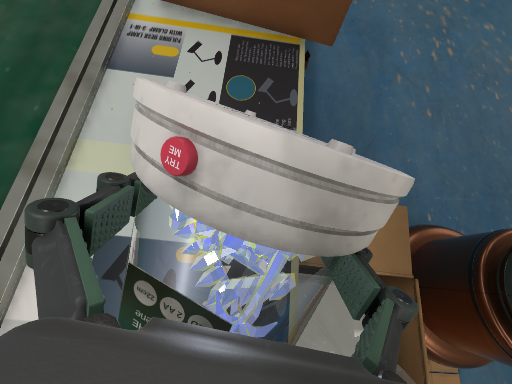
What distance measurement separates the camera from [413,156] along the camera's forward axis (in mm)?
1241

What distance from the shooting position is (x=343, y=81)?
1.378 metres

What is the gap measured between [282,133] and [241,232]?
34mm

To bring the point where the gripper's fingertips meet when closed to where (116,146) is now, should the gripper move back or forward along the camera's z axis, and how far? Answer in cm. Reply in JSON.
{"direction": "forward", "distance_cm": 14.1}

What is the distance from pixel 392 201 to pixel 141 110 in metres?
0.107

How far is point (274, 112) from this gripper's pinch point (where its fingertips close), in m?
0.233

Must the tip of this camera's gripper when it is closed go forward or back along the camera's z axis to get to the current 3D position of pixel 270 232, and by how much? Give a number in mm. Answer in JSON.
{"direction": "back", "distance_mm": 97}

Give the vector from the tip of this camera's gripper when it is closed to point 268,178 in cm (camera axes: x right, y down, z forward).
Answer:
(1.4, -1.8, -10.4)

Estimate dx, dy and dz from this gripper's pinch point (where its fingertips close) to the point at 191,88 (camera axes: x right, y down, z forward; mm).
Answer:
(-94, -180, 183)

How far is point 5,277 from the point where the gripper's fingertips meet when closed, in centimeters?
28.4

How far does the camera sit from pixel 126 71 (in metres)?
0.353

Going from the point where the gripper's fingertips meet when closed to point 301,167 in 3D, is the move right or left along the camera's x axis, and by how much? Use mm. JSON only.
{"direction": "right", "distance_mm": 23}

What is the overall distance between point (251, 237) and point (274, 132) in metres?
0.035

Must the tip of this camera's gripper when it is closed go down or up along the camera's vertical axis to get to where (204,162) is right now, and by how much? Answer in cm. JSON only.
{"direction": "up", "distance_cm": 2.3}

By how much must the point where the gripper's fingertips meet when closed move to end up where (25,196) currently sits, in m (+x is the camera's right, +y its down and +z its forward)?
(-0.274, -0.009, 0.101)

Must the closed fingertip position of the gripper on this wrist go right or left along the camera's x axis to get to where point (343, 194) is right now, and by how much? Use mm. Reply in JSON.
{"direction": "right", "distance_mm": 38}

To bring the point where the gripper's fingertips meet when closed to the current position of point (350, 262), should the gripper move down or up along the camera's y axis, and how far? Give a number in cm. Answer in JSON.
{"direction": "down", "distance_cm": 2.9}

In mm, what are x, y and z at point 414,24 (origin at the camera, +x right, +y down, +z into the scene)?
(1161, -1226, 1607)

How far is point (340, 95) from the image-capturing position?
4.396 feet

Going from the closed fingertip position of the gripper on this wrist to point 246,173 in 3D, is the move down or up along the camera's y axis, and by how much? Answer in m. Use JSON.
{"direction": "up", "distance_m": 0.020}
